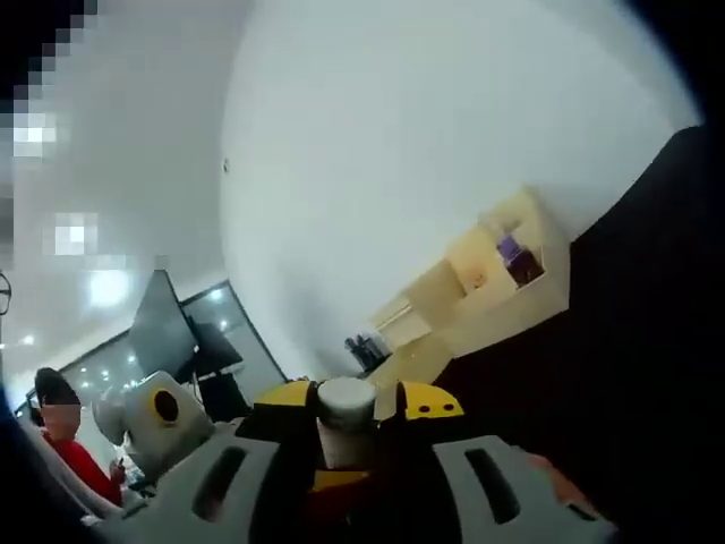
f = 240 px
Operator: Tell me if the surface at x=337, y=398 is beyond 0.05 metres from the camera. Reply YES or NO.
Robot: YES
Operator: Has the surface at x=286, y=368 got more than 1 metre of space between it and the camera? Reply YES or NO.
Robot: YES
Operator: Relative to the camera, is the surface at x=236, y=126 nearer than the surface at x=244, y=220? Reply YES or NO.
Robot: YES
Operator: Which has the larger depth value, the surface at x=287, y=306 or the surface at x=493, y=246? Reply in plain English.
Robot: Of the surface at x=287, y=306 and the surface at x=493, y=246, the more remote from the camera is the surface at x=287, y=306.
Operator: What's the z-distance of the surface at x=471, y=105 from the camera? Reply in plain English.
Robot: Seen from the camera, the surface at x=471, y=105 lies at a depth of 0.346 metres.
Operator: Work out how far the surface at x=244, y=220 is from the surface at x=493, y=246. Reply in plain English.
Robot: The 3D distance between the surface at x=244, y=220 and the surface at x=493, y=246 comes to 1.500 metres.
